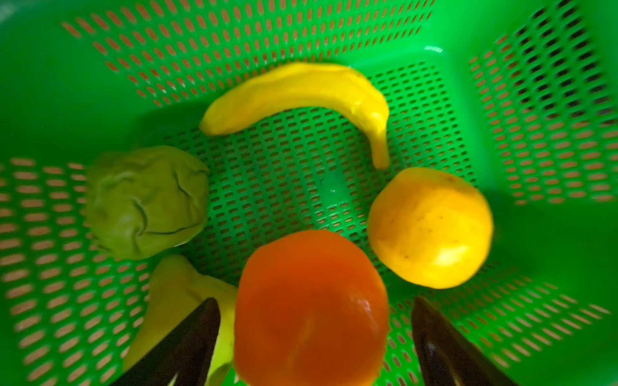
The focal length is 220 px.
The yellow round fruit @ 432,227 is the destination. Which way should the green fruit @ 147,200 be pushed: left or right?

right

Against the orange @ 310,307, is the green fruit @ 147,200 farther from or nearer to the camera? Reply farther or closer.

farther

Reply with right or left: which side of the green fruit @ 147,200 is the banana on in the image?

right

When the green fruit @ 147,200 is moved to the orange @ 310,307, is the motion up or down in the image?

down

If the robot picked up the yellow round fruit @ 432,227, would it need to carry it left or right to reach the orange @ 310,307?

left

